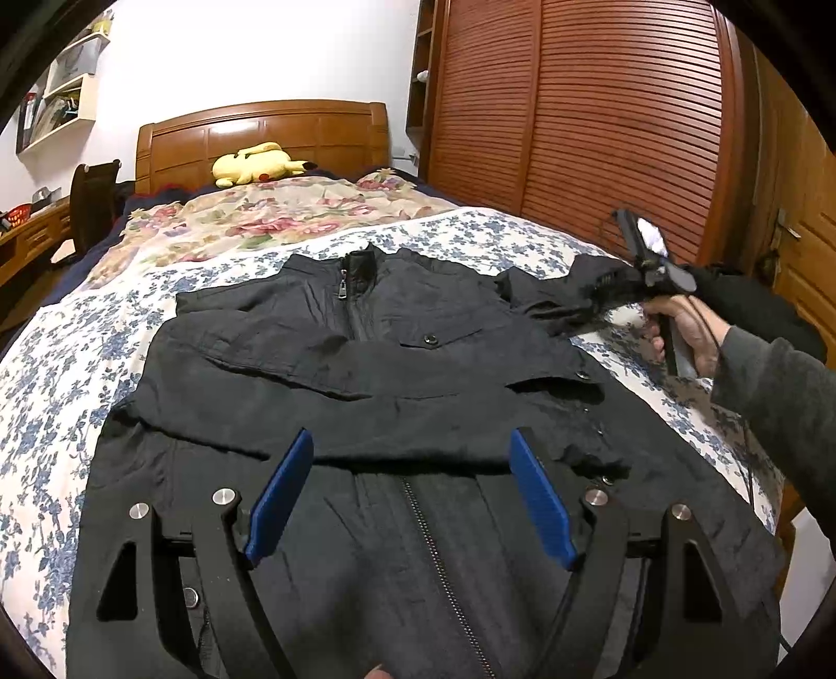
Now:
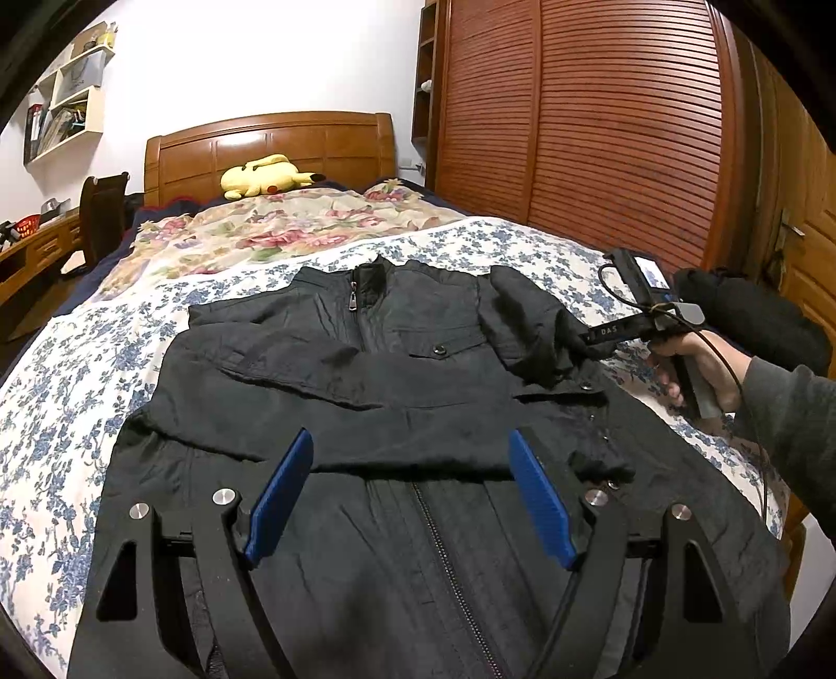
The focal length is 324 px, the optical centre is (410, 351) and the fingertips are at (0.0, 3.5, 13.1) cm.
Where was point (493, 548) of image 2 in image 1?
[485, 544]
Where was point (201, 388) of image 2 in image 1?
[184, 377]
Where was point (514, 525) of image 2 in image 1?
[505, 520]
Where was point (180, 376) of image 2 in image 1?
[164, 364]
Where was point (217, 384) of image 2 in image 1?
[200, 372]
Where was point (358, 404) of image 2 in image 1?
[346, 394]
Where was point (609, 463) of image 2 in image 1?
[604, 458]
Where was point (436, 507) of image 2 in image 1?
[426, 502]
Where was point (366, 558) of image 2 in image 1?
[352, 553]
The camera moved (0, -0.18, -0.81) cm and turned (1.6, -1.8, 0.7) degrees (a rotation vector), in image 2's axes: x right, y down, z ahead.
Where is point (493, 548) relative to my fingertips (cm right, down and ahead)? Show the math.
Match in image 1: (485, 544)
Lens distortion: too large to triangulate
Estimated depth ≈ 16.8 cm
Right of the camera ≈ 5.1 cm
Down from the camera ≈ 12.1 cm
From the fingertips = (right, down, depth) − fingertips = (5.1, 12.1, 16.8) − (0.0, 3.5, 13.1) = (5.1, 8.6, 3.7) cm
Would the fingertips close on that exact spot? no
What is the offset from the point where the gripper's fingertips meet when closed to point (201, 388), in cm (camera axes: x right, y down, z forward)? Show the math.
Match in image 1: (184, 377)
Lens distortion: too large to triangulate
Estimated depth ≈ 26.0 cm
Right of the camera ≈ -19.9 cm
Down from the camera ≈ 3.6 cm
From the fingertips = (right, down, depth) − fingertips = (-19.9, 3.6, 26.0) − (0.0, 3.5, 13.1) = (-19.9, 0.1, 12.9) cm
Would the fingertips close on that exact spot? no
